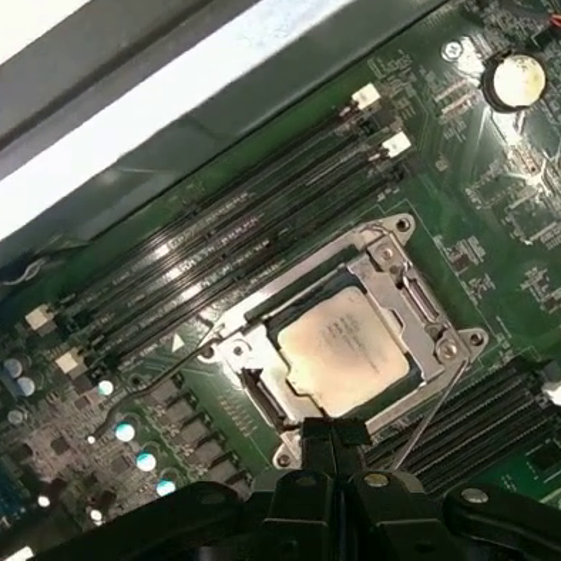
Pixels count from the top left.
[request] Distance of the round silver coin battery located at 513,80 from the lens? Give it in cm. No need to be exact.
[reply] Approximately 22 centimeters.
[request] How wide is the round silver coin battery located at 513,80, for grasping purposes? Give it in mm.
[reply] I'd say 24 millimeters.
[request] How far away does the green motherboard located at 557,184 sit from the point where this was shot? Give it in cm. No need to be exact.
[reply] It's about 23 centimeters away.
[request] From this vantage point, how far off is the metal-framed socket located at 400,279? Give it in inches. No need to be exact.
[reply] Its depth is about 9 inches.
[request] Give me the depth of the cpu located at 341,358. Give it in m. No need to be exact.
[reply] Its depth is about 0.23 meters.
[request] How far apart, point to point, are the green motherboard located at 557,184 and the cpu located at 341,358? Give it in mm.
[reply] Estimated: 112 millimeters.
